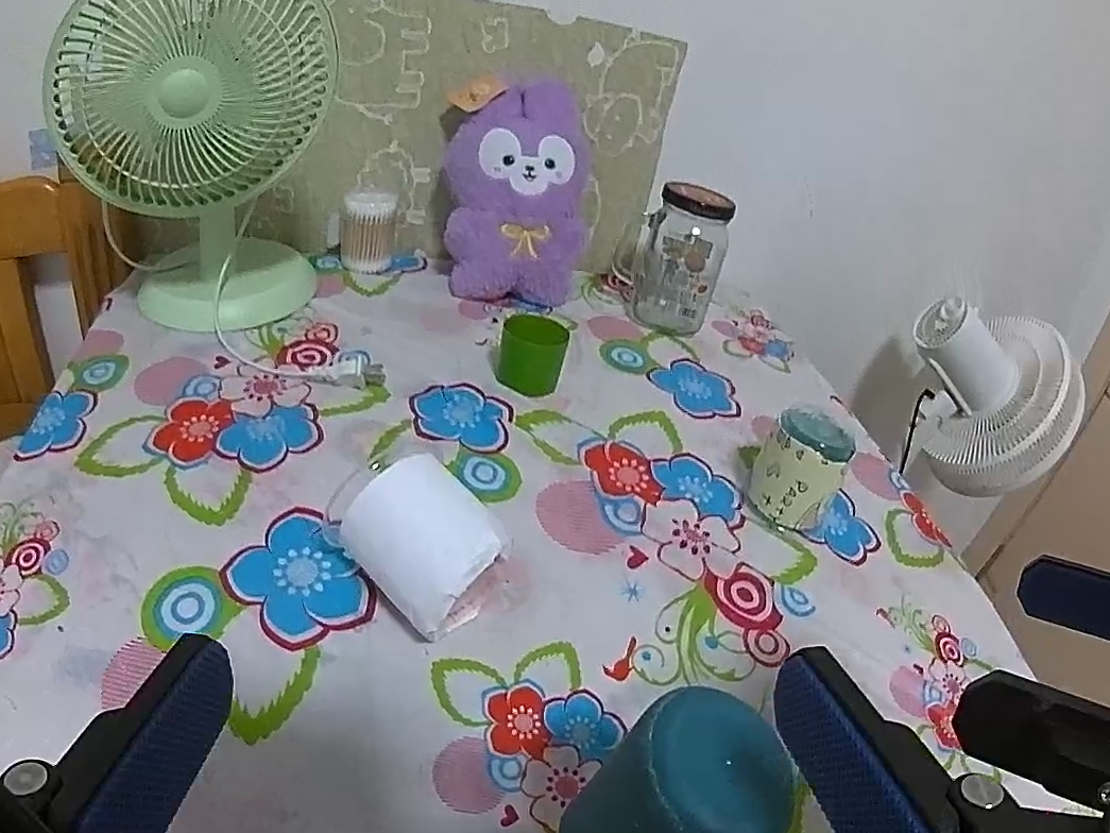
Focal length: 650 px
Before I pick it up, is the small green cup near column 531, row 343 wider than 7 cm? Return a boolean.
False
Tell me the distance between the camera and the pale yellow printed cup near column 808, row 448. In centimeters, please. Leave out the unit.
39.1
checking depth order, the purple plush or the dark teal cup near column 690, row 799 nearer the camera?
dark teal cup
